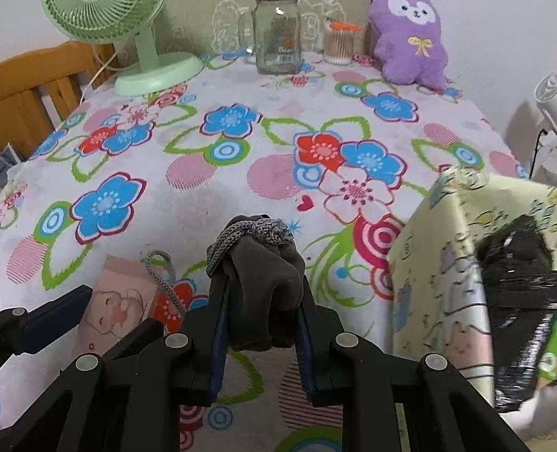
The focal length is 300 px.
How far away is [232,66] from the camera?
18.48 inches

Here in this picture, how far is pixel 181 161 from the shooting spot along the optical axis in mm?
291

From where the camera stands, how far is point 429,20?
360 mm

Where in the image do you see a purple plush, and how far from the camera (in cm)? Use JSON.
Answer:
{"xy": [406, 31], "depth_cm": 36.8}

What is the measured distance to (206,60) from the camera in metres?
0.50

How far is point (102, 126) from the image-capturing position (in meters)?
0.36

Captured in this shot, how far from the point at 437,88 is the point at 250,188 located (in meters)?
0.39

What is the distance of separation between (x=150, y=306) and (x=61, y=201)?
0.23 m

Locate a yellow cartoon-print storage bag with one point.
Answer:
(512,280)

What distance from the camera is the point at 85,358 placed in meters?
0.06

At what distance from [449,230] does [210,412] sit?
0.16 m

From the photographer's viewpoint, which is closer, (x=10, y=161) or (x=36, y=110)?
(x=36, y=110)

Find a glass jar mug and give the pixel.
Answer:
(277, 31)

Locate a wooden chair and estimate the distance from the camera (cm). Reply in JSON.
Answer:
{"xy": [18, 98], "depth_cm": 53.0}

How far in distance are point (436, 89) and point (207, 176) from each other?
41.1 centimetres

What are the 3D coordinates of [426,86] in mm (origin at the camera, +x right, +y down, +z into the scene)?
(254, -231, 414)

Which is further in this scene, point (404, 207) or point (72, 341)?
point (404, 207)

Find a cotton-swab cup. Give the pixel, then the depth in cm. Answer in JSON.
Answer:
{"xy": [338, 43], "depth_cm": 43.5}

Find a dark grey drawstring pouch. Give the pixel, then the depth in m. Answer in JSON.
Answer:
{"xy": [265, 289], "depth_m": 0.100}

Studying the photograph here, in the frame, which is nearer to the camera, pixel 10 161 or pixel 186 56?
pixel 186 56

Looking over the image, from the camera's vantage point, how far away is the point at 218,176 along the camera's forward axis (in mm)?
274

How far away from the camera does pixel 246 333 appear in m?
0.10

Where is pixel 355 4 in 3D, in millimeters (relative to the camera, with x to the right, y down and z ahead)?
(156, -420, 433)
